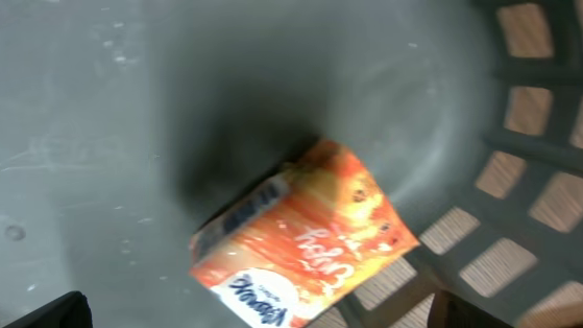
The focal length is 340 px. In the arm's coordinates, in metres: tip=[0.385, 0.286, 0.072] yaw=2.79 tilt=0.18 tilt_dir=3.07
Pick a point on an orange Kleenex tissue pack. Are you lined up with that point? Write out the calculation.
Orange Kleenex tissue pack: at (312, 234)
Where the gripper would land: (245, 256)
Gap right in the picture ~ 0.024 m
Gap up in the picture ~ 0.008 m
Picture right, in the arm's axes = (cos(yaw), sin(yaw)) = (cos(2.79), sin(2.79)) = (-0.939, 0.344)
Picture up, in the arm's axes = (-sin(yaw), cos(yaw)) = (-0.344, -0.939)
Move = gap right * picture right + gap up * picture up = 0.024 * (-0.939, 0.344) + 0.008 * (-0.344, -0.939) = (-0.025, 0.001) m
Goal = tip + move = (0.385, 0.286) + (-0.025, 0.001) = (0.360, 0.287) m
Length of the move = sqrt((-0.025)**2 + 0.001**2) = 0.025 m
Lined up (within 0.02 m)? 0.025 >= 0.02, so no
